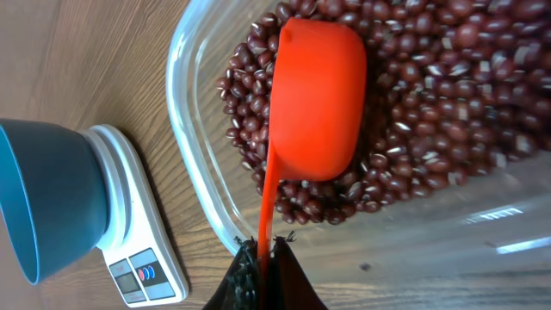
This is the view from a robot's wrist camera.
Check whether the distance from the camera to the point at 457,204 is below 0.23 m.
yep
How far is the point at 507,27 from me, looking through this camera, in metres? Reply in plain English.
Roughly 0.080 m.
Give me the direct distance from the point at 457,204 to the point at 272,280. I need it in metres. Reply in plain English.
That's roughly 0.101 m.
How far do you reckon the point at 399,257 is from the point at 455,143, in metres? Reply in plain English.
Approximately 0.082 m.
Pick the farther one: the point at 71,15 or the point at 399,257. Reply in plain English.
The point at 71,15 is more distant.
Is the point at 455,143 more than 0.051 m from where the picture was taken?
yep
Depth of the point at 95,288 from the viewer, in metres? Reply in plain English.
About 0.482 m.
